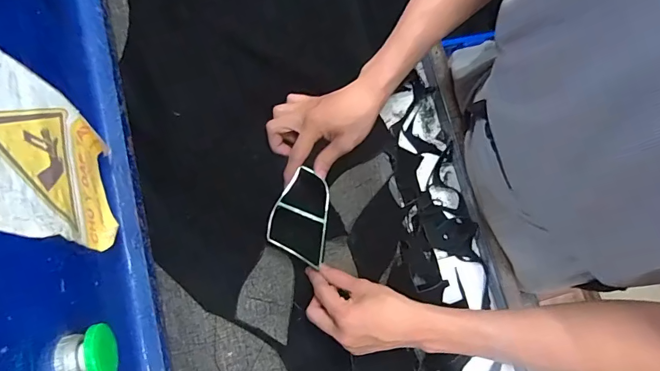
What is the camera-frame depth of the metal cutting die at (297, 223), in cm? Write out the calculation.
Edges: (303, 166), (294, 257)
Actual size parallel to the image plane ≈ 11.0 cm
Apparent size = sqrt((303 - 294)^2 + (257 - 166)^2) = 91 px
Focal length ≈ 400 px
Depth = focal length * actual size / apparent size = 400 * 11.0 / 91 = 48.4 cm
